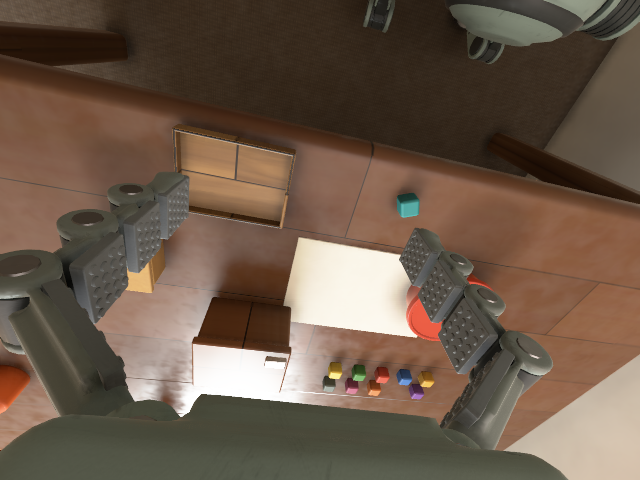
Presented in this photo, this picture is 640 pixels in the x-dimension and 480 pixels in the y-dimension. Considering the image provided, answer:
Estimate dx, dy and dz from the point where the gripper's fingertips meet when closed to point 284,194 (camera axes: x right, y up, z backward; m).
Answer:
(-0.036, 0.047, -0.201)

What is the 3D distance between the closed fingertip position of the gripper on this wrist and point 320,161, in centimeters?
20.8

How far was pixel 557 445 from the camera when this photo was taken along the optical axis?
0.878 metres

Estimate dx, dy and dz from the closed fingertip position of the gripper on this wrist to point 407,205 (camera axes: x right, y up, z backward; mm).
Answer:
(116, 33, -201)

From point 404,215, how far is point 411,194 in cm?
2.9

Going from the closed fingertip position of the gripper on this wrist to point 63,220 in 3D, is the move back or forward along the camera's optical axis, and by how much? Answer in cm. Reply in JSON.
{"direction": "back", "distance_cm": 6.5}

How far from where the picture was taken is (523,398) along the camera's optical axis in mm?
689

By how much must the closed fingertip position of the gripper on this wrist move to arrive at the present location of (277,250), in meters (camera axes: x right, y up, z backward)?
(-0.054, -0.025, -0.261)

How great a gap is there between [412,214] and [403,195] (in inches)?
1.06

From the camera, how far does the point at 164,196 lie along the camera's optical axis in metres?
0.114

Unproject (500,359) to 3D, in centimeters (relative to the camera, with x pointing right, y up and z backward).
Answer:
(5.4, -3.6, -8.4)

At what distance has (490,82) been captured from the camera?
96.1 cm

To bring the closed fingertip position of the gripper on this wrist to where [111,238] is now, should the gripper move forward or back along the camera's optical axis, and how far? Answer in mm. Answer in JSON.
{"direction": "back", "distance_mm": 65}

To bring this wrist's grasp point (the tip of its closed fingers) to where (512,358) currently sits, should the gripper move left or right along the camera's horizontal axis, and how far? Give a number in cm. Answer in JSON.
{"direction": "right", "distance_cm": 6.7}

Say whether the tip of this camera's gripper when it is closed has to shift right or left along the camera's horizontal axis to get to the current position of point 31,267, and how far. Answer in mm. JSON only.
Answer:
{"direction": "left", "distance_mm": 60}

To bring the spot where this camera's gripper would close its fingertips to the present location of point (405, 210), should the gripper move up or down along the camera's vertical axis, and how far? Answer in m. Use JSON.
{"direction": "up", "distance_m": 0.027}

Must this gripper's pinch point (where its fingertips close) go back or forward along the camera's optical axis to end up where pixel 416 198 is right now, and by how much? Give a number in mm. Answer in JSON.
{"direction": "forward", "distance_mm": 200}

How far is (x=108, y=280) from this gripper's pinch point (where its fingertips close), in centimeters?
8.8

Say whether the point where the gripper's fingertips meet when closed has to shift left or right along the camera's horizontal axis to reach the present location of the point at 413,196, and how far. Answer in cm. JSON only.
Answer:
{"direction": "right", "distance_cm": 12.5}

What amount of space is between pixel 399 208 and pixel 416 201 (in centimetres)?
2.3
